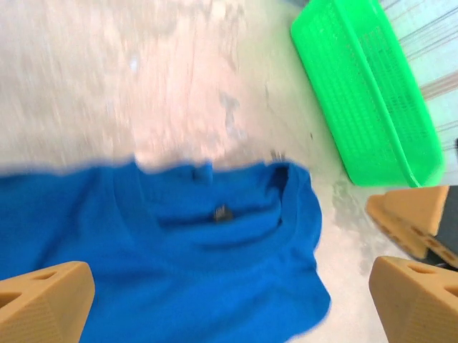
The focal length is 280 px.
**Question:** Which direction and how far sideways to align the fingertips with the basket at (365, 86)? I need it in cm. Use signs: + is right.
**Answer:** +19

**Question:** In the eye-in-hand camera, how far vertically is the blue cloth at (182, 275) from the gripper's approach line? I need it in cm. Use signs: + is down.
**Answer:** +7

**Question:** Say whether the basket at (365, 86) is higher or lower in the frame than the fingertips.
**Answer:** higher

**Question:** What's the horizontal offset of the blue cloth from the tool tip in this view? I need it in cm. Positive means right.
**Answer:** -3

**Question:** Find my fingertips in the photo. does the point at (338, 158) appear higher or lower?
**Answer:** higher

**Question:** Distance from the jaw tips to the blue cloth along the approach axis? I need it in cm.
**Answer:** 7

